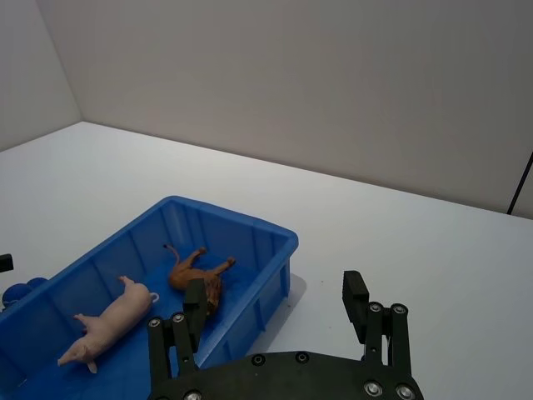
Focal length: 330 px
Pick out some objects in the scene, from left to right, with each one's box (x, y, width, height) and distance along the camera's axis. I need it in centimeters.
1. blue plastic bin: [0, 197, 298, 203], 28.5 cm
2. blue round object: [2, 283, 30, 25], 32.6 cm
3. blue round object: [27, 278, 20, 11], 35.0 cm
4. pink toy pig: [57, 276, 102, 97], 30.6 cm
5. brown toy lion: [163, 244, 73, 72], 34.8 cm

